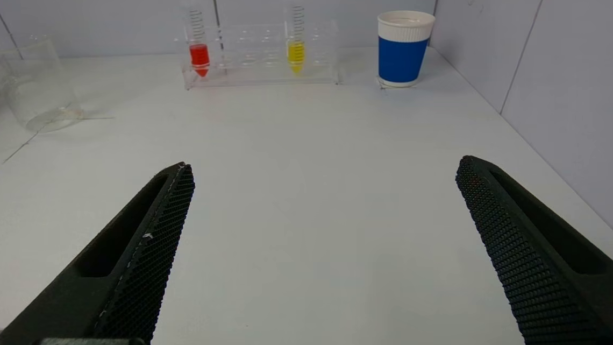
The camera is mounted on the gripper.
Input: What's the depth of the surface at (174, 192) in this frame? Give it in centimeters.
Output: 10.7
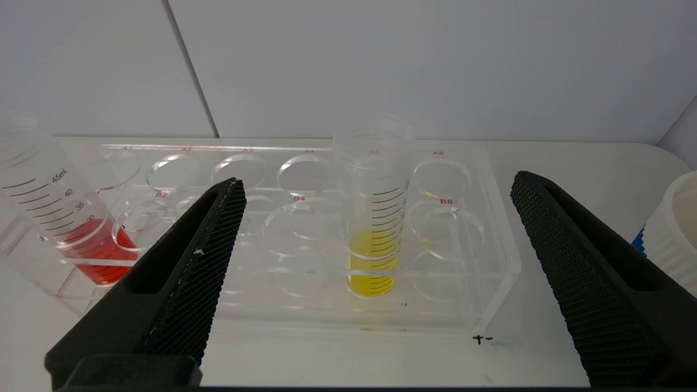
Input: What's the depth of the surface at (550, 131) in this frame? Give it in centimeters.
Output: 31.0
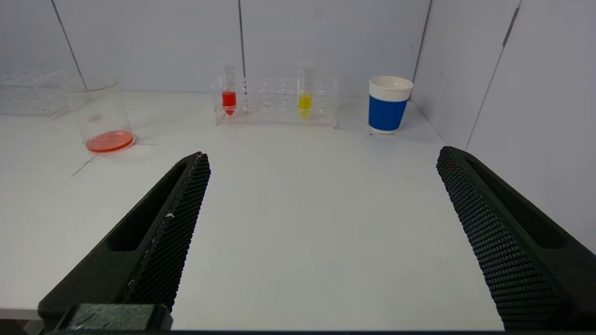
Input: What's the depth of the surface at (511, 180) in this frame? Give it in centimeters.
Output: 37.6
